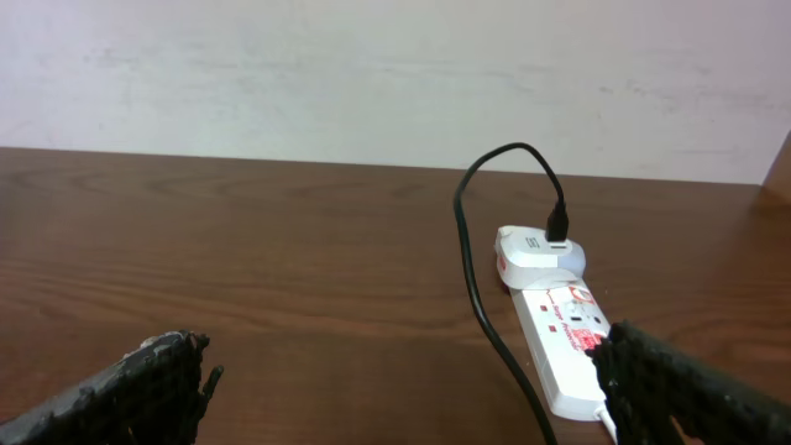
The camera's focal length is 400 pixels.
### Which direction and how far sideways to align the fingertips with the white adaptor at (x=539, y=265)?
Options: 0.121 m to the right | 0.121 m to the left
0.121 m to the right

### Distance from the jaw tips to the white adaptor at (x=539, y=265) along the approach axis?
Options: 0.338 m | 0.215 m
0.215 m

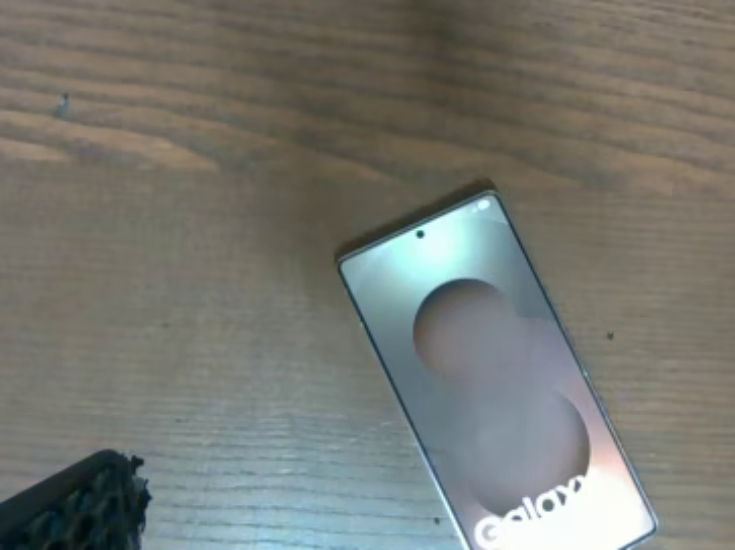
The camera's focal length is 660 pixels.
### Which direction and how far sideways to align the fingertips with the phone?
Options: 0.029 m to the right | 0.029 m to the left
0.029 m to the right

### Distance from the jaw tips to the phone along the approach axis?
Options: 0.032 m | 0.067 m | 0.140 m | 0.015 m
0.140 m

